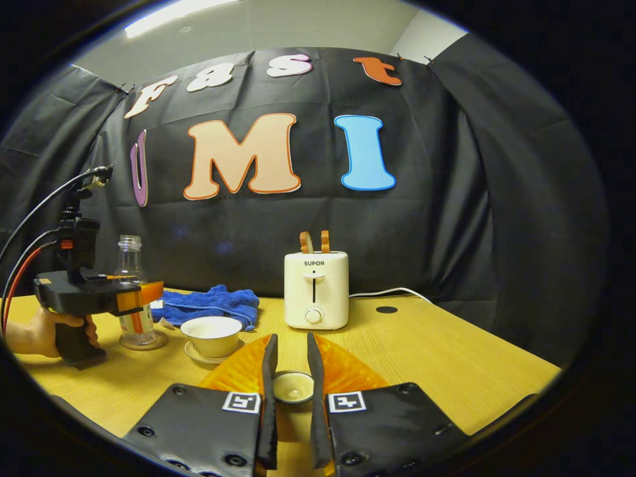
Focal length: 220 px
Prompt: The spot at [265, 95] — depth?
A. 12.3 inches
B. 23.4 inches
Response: B. 23.4 inches

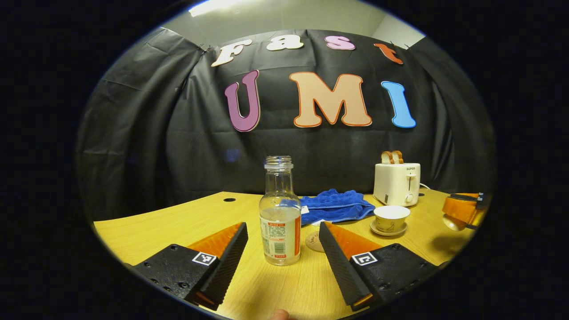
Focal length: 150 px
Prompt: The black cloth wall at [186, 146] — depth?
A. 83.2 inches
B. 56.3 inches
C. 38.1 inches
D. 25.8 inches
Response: D. 25.8 inches

